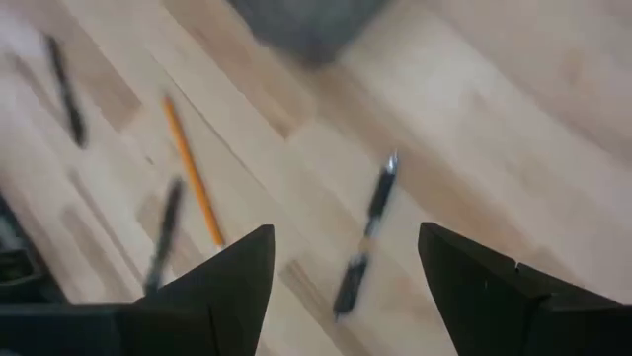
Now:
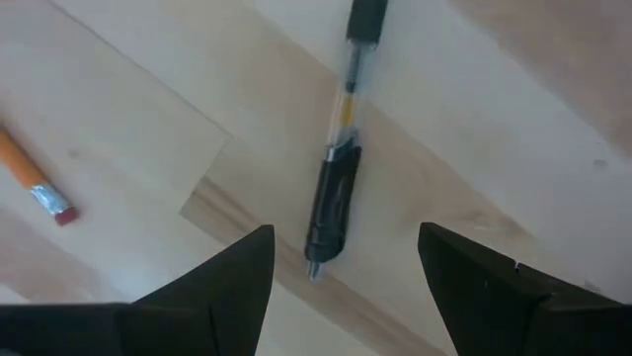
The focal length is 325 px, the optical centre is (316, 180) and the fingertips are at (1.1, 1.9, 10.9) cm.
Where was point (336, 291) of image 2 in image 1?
[346, 334]
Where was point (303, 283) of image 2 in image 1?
[331, 327]
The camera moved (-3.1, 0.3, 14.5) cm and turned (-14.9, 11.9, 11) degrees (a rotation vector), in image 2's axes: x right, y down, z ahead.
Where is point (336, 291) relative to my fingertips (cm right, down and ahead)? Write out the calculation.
In image 1: (346, 334)
Lens distortion: small
Corrected for the turn = (346, 334) rotated by (14.9, -11.9, -11) degrees = (297, 238)
Parallax in y = 238 − 291 = -53 px
Pixels from centre = 238 − 180 = 58 px
Depth = (focal length × move down − pixels from centre × move ahead) ÷ parallax = (325 × 0.3 − 58 × 14.5) ÷ (-53) = (97.5 − 841) ÷ (-53) = -743.5 ÷ (-53) = 14.0 cm
Right of the camera = (x − centre x) × depth ÷ focal length = (336 − 316) × 14.0 ÷ 325 = 0.9 cm
Down from the camera = (y − centre y) × depth ÷ focal length = (291 − 180) × 14.0 ÷ 325 = 4.8 cm
From the fingertips = (right, down, depth) − fingertips = (0.9, 4.8, 14.0) − (1.1, 1.9, 10.9) = (-0.2, 2.9, 3.1) cm
Would the fingertips close on that exact spot? no
